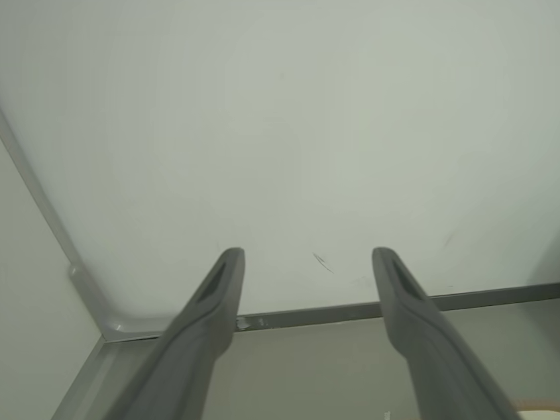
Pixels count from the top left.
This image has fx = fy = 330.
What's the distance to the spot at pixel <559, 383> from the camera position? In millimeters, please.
492mm

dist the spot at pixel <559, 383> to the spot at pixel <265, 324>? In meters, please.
0.564m

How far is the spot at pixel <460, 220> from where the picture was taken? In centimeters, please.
58.0cm

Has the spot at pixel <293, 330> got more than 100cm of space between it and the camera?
no

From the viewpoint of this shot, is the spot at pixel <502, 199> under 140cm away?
yes

